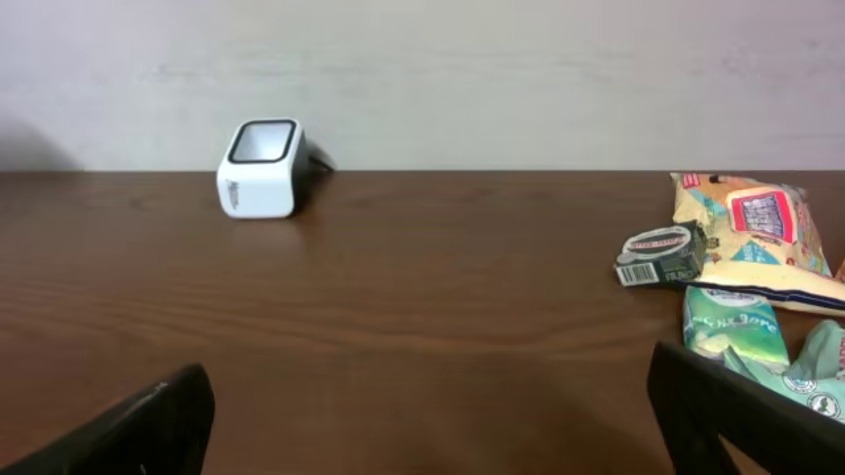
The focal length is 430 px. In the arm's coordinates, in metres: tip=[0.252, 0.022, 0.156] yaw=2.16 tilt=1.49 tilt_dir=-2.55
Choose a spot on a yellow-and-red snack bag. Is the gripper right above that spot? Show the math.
Yellow-and-red snack bag: at (753, 224)
Going straight down, the gripper lands: below the picture
Error right in the picture ≈ 0.291 m
Error up in the picture ≈ 0.270 m
Picture right, in the arm's axes = (cos(yaw), sin(yaw)) = (cos(2.16), sin(2.16)) = (-0.556, 0.831)
Picture up, in the arm's axes = (-sin(yaw), cos(yaw)) = (-0.831, -0.556)
Move = error right × picture right + error up × picture up = 0.291 × (-0.556, 0.831) + 0.270 × (-0.831, -0.556) = (-0.386, 0.092) m
Goal = tip + move = (0.252, 0.022) + (-0.386, 0.092) = (-0.134, 0.114) m
Length of the move = √((-0.386)² + 0.092²) = 0.397 m
Lined up (within 0.02 m)? 0.397 ≥ 0.02, so no
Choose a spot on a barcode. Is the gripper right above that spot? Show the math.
Barcode: at (638, 275)
Going straight down, the gripper lands: below the picture
Error right in the picture ≈ 0.181 m
Error up in the picture ≈ 0.236 m
Picture right, in the arm's axes = (cos(yaw), sin(yaw)) = (cos(2.16), sin(2.16)) = (-0.556, 0.831)
Picture up, in the arm's axes = (-sin(yaw), cos(yaw)) = (-0.831, -0.556)
Move = error right × picture right + error up × picture up = 0.181 × (-0.556, 0.831) + 0.236 × (-0.831, -0.556) = (-0.297, 0.019) m
Goal = tip + move = (0.252, 0.022) + (-0.297, 0.019) = (-0.045, 0.041) m
Length of the move = √((-0.297)² + 0.019²) = 0.298 m
Lined up (within 0.02 m)? 0.298 ≥ 0.02, so no
